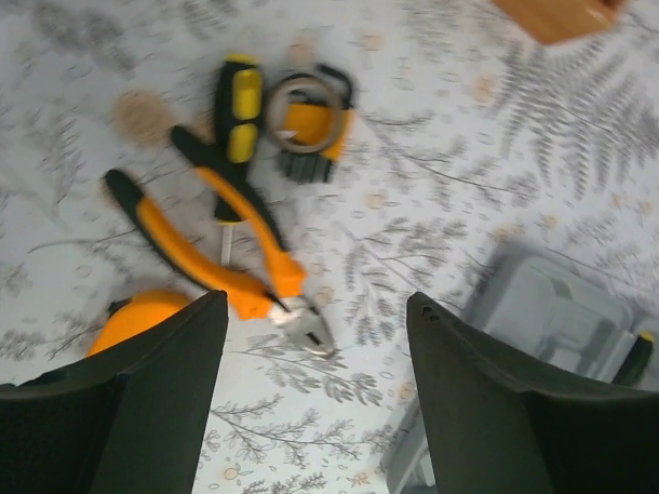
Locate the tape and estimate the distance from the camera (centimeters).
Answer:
[138,314], 21.4 centimeters

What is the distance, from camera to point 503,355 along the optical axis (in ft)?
0.294

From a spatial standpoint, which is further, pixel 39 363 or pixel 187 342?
pixel 39 363

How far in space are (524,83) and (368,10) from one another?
0.365 ft

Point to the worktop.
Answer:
(464, 179)

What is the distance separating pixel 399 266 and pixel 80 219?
184mm

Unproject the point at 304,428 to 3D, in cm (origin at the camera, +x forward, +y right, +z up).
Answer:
(28.2, -1.7, -12.2)

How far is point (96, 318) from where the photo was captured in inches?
8.95

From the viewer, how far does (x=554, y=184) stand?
11.42 inches

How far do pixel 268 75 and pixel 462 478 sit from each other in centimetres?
20.2

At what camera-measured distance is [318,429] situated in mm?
285

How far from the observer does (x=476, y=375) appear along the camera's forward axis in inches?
3.26

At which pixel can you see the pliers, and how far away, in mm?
[190, 259], 206 mm

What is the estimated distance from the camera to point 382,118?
0.245m

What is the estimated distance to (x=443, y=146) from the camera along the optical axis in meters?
0.260

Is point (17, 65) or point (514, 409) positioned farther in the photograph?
point (17, 65)

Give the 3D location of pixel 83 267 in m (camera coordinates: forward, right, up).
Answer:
(0.219, -0.130, -0.011)

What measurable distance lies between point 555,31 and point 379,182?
0.132m

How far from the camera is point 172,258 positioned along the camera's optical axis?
202 millimetres
